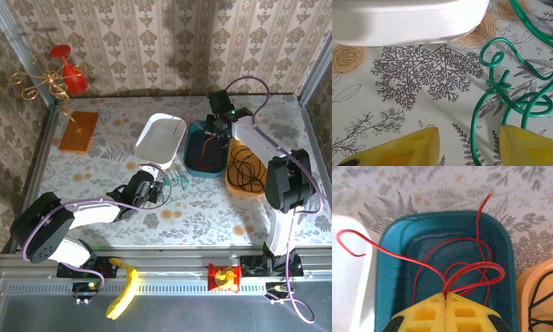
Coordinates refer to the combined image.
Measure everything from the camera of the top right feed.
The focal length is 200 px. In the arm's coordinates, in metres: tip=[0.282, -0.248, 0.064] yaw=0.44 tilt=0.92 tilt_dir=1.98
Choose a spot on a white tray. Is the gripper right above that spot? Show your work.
White tray: at (417, 15)
Going straight down, the gripper lands at: (466, 145)
Offset right in the picture: about -0.029 m
Offset up in the picture: about 0.063 m
Picture right, in the arm's axes = (cos(yaw), sin(yaw)) = (cos(0.44), sin(0.44)) = (0.905, 0.426)
Picture up, in the arm's axes = (-sin(yaw), cos(yaw)) = (-0.426, 0.905)
Move = offset right * picture right + offset up * picture up = -0.029 * (0.905, 0.426) + 0.063 * (-0.426, 0.905) = (-0.053, 0.045) m
Goal = tip + move = (0.282, -0.248) + (-0.053, 0.045) = (0.229, -0.203) m
Distance to move = sqrt((-0.053)^2 + 0.045^2) = 0.070 m
Lined up (within 0.02 m)? 0.070 >= 0.02, so no
